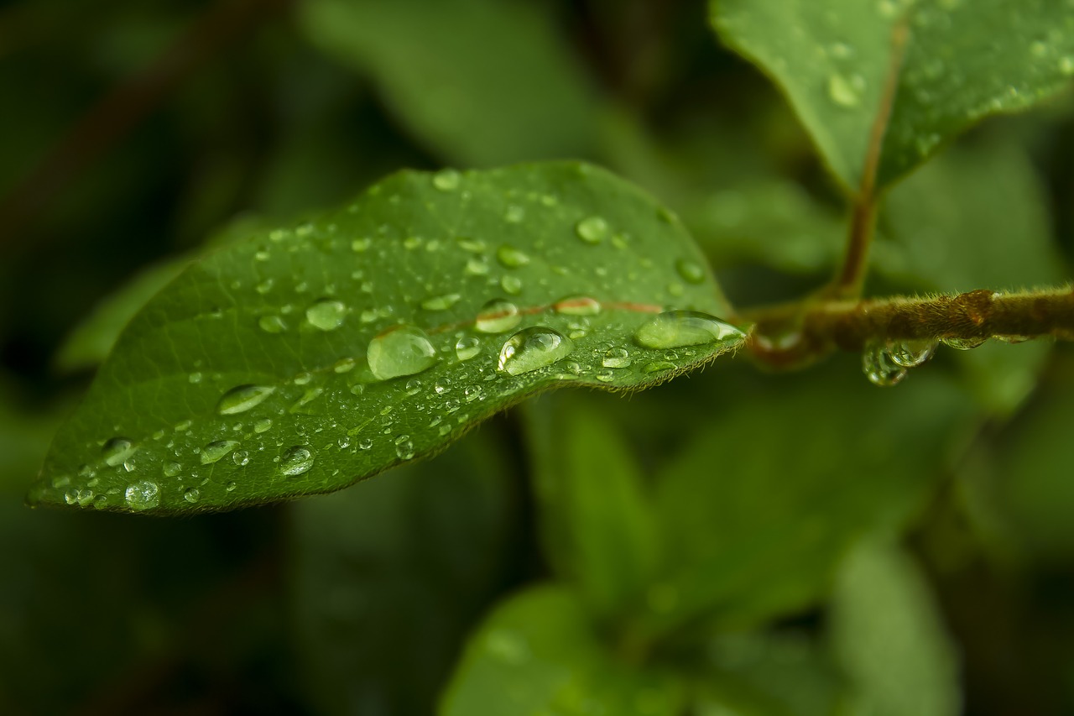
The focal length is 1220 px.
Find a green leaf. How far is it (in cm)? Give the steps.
Position in the image: (384, 334)
Opposite edges: (52, 447), (690, 243)
Apparent span = √((690 − 52)² + (447 − 243)²) = 670 px
Actual span ≈ 4.7 cm
Distance from the camera = focal length × actual span ÷ apparent span = 1220 × 4.7 ÷ 670 = 8.6 cm
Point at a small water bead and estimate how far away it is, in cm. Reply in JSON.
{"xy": [685, 330], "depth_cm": 8.9}
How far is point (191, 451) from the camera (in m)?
0.082
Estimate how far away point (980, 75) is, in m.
0.106
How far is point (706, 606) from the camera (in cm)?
12.4
